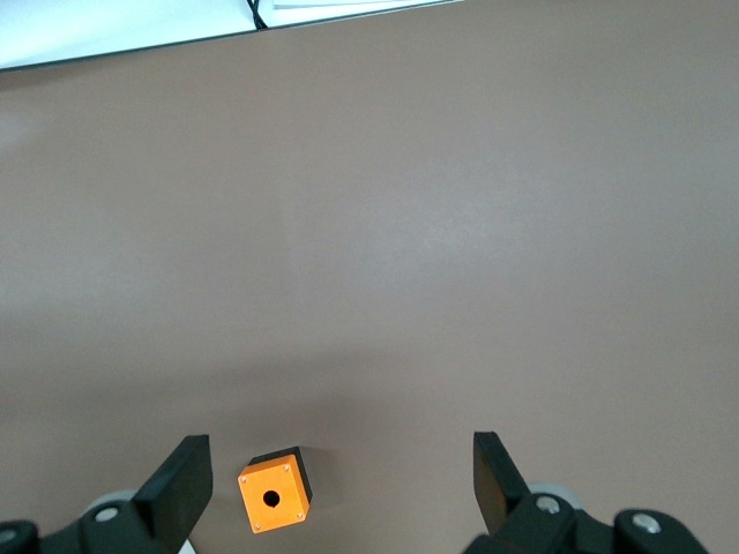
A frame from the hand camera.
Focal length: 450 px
<question>What is the depth value of the orange box? I need it in cm. A rough figure will do.</question>
<answer>59 cm</answer>
